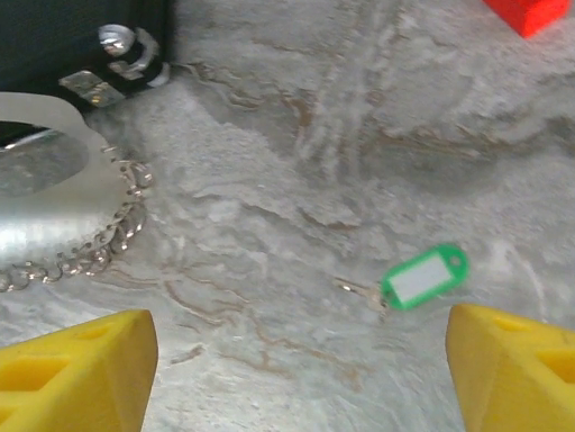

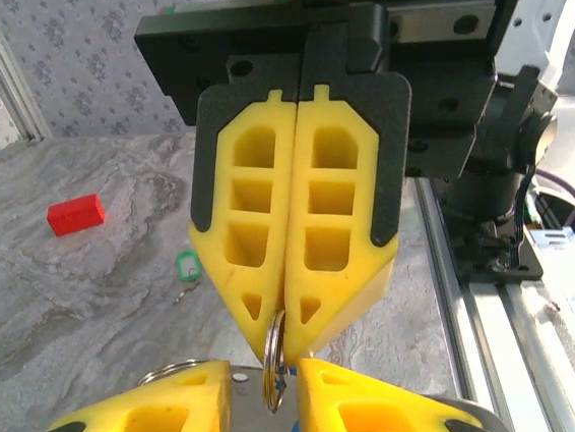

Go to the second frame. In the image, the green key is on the left.
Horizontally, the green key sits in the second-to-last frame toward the right.
